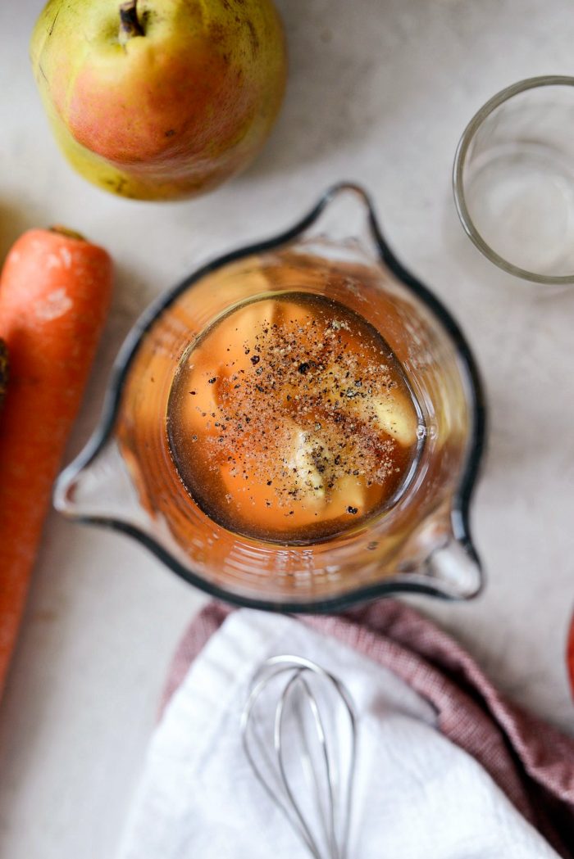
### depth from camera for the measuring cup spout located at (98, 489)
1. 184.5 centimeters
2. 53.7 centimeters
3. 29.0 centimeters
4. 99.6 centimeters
3

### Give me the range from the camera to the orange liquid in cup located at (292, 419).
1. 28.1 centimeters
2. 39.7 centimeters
1

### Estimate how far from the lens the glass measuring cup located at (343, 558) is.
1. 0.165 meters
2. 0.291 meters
2

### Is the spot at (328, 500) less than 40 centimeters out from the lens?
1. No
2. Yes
2

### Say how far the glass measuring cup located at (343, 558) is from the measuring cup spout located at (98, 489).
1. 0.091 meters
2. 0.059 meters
2

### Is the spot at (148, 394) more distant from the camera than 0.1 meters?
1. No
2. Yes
2

